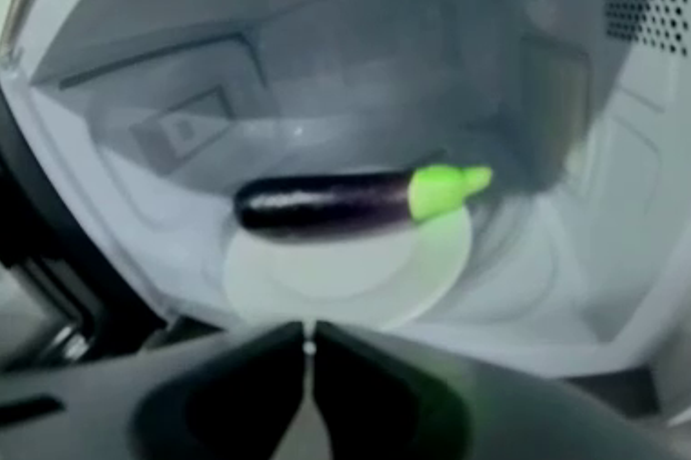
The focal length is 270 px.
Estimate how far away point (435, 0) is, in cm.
21.9
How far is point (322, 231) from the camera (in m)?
0.157
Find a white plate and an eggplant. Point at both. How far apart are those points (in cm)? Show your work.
White plate: pixel (380, 279), depth ≈ 14.2 cm
Eggplant: pixel (331, 204), depth ≈ 15.0 cm
Gap in the image plane ≈ 4.8 cm
Depth gap = 15.0 - 14.2 = 0.8 cm
Straight-line distance = √(gap in the image plane² + depth gap²) = √(4.8² + 0.8²) = 4.9 cm
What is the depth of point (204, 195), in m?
0.262
